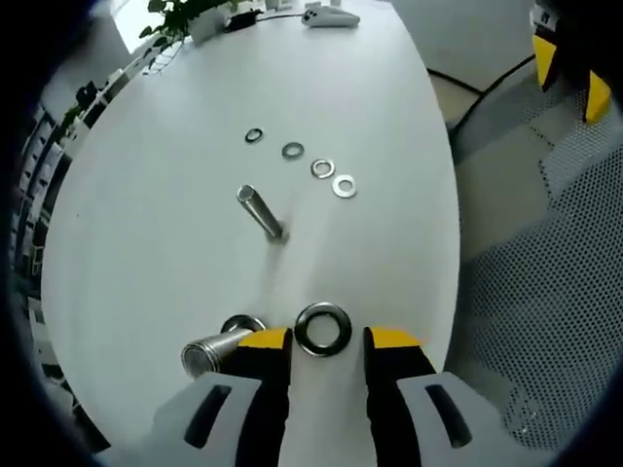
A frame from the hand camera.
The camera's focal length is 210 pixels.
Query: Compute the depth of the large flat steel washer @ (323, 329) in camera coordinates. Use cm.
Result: 12.6
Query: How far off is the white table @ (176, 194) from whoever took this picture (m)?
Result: 0.161
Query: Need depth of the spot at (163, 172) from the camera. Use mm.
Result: 171
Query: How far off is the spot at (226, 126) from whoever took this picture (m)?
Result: 0.184
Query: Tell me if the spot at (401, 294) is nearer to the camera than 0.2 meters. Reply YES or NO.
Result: YES
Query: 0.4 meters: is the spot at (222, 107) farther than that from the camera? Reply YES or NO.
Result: NO
